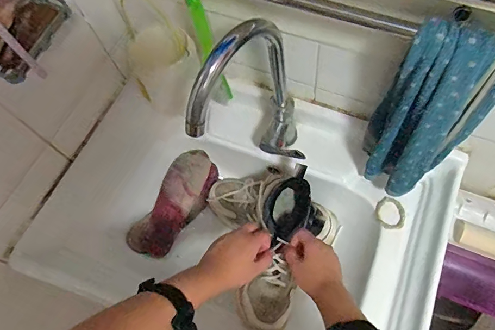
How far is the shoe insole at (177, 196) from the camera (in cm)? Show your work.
Edges: (206, 152), (140, 254)
Physical size ≈ 25.2 cm
Apparent size = √((206 - 140)² + (254 - 152)²) = 121 px
Focal length ≈ 380 px
Depth = focal length × physical size / apparent size = 380 × 25.2 / 121 = 79.1 cm
